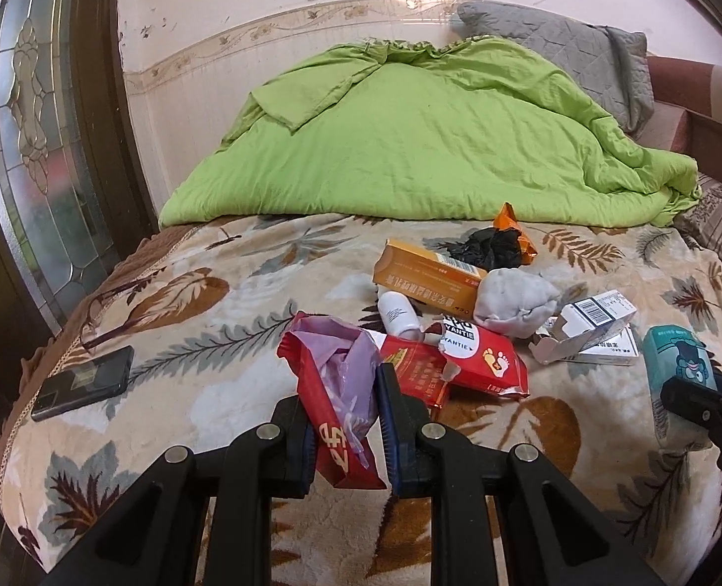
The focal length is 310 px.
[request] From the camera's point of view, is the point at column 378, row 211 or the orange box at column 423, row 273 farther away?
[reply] The point at column 378, row 211.
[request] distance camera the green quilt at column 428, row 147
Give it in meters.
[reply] 0.513 m.
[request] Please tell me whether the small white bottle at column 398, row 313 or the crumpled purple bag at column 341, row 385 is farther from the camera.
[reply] The small white bottle.
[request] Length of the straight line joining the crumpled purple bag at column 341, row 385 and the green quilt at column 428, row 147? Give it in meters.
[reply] 0.530 m.
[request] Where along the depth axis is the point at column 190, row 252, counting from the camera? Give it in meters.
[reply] 0.466 m.
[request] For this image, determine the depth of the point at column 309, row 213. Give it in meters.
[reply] 0.520 m.
